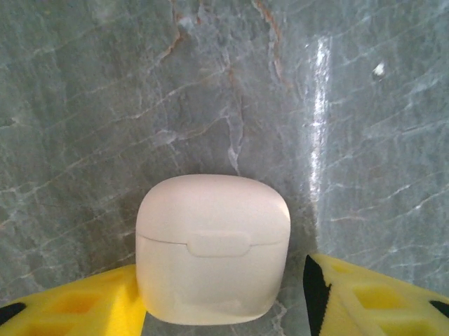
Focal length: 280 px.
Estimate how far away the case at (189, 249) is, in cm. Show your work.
True size ≈ 4.3 cm
Endpoints: (136, 249), (286, 249)
Size in pixels = 286 - 136 = 150 px
Distance = focal length × true size / size in pixels = 280 × 4.3 / 150 = 8.0 cm
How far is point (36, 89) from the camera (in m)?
0.082
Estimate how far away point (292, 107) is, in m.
0.090
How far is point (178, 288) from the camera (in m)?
0.076
